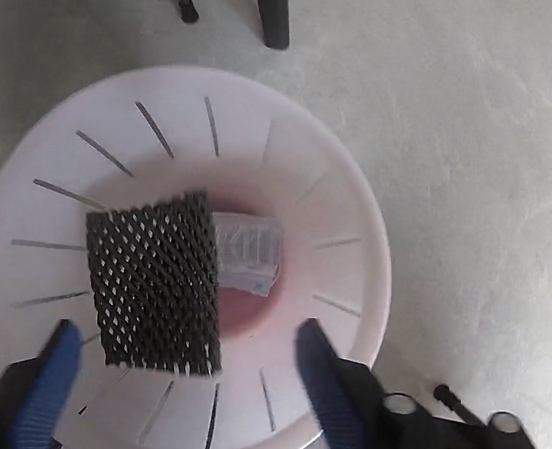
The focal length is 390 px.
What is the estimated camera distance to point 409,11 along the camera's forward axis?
0.785 meters

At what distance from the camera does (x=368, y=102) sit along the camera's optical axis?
2.502 ft

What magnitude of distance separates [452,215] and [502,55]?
0.445 meters

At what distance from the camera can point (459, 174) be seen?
76.6 cm

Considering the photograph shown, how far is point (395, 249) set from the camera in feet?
2.453

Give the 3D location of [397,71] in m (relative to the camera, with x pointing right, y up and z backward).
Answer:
(0.273, 0.319, -0.772)

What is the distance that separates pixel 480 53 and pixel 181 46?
2.288 ft

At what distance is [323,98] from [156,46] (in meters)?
0.358

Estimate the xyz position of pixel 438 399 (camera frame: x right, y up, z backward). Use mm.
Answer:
(359, -354, -717)

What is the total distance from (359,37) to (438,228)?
0.428 m

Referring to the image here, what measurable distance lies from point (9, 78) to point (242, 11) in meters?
0.553

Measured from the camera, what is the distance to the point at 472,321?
0.752m

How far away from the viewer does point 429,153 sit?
2.506ft

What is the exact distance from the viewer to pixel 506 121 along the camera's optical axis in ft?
2.573

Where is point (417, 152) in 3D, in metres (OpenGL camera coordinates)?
(0.296, 0.143, -0.762)

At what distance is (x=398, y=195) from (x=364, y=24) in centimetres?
37.8

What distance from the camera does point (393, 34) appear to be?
778 millimetres

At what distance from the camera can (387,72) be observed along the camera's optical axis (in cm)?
77.0
